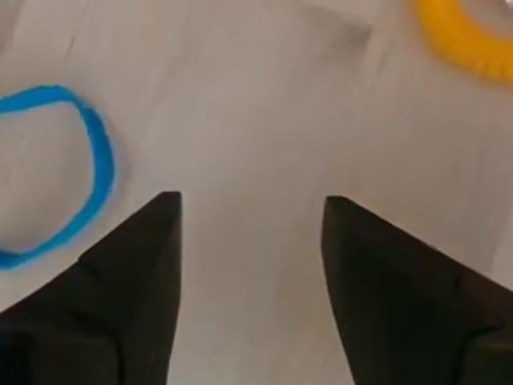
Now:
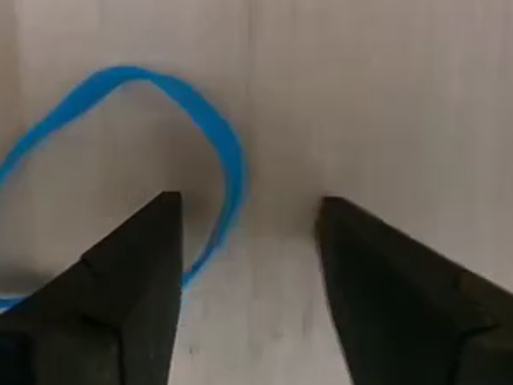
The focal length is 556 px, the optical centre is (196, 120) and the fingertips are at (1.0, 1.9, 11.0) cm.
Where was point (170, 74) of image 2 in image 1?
[92, 107]
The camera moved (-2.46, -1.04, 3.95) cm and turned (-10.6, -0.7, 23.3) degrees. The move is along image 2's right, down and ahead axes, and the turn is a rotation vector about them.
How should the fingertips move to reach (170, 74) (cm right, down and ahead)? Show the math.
In image 1: (92, 107)
Lens distortion: small
Without the rotation = (92, 107) rotated by (10.6, 0.7, -23.3) degrees = (80, 47)
Disparity in x = 80 - 170 = -90 px
Pixels from centre = 80 - 196 = -116 px
Depth = (focal length · move right - pixels from centre · move ahead) / disparity = (556 · (-2.46) - (-116) · 3.95) / (-90) = (-1367.76 - (-458.2)) / (-90) = -909.56 / (-90) = 10.1 cm
Right of the camera = (x - centre x) · depth / focal length = (170 - 196) · 10.1 / 556 = -0.5 cm
Down from the camera = (y - centre y) · depth / focal length = (74 - 120) · 10.1 / 556 = -0.8 cm
Offset = (right, down, depth) - fingertips = (-0.5, -0.8, 10.1) - (1.0, 1.9, 11.0) = (-1.5, -2.7, -0.9) cm
Between the fingers? no
